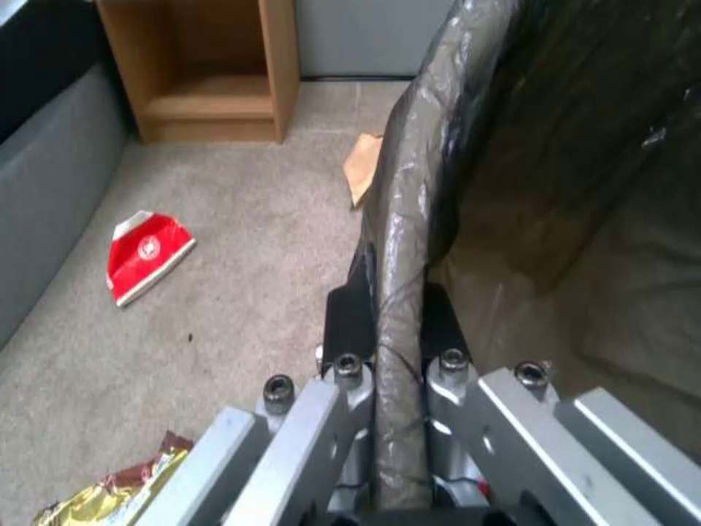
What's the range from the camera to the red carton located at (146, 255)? About 0.720 metres.
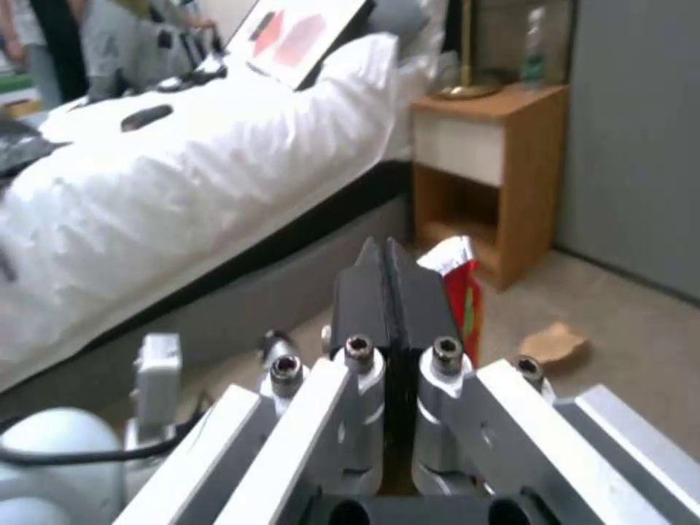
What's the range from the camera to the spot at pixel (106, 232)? About 0.835 metres.
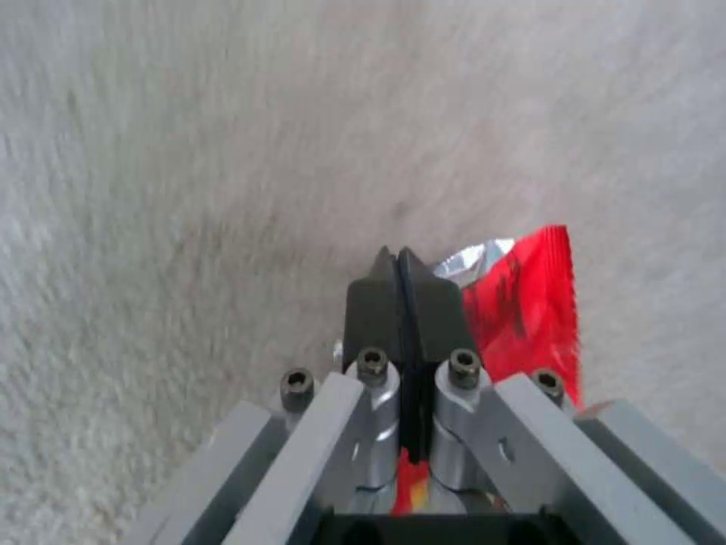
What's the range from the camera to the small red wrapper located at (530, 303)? About 0.134 metres.
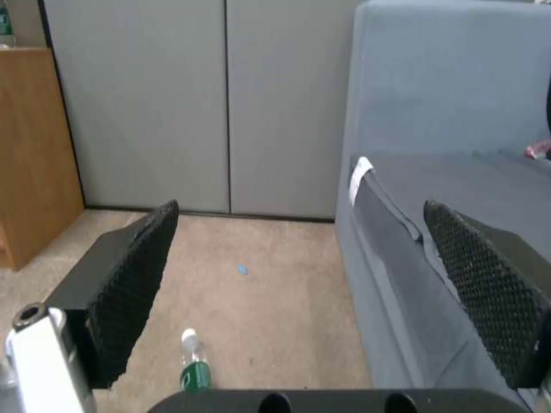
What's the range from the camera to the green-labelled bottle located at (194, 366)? About 0.546 metres.
